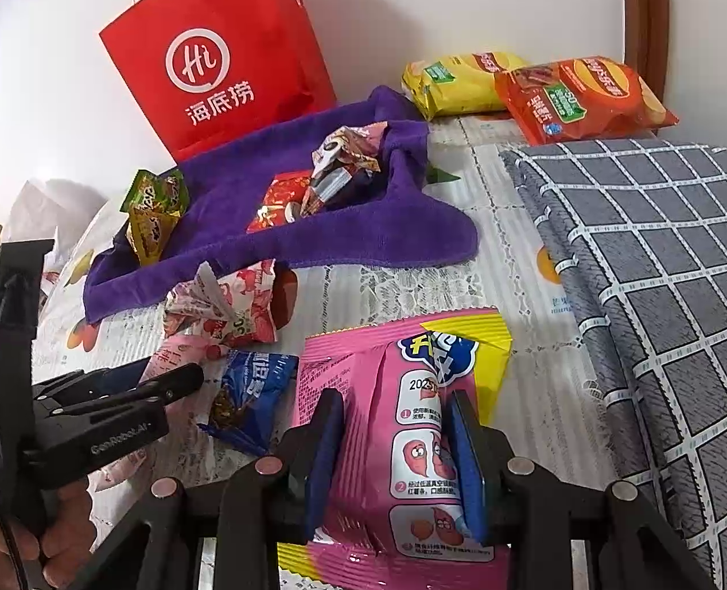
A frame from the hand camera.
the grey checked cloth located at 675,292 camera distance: 13.4 centimeters.
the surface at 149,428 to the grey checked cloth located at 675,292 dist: 27.7 centimeters.
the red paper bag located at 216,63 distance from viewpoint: 31.2 centimeters.
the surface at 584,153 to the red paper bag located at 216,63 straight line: 38.3 centimeters.
